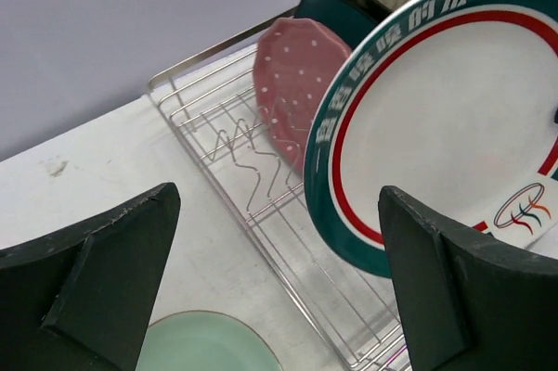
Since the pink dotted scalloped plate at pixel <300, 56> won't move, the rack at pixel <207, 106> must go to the right in the image to meet it.
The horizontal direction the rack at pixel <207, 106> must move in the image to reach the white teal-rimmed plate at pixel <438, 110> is right.
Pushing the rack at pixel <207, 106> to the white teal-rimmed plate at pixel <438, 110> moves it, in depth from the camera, closer
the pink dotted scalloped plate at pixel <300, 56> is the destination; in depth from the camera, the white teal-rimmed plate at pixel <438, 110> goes farther
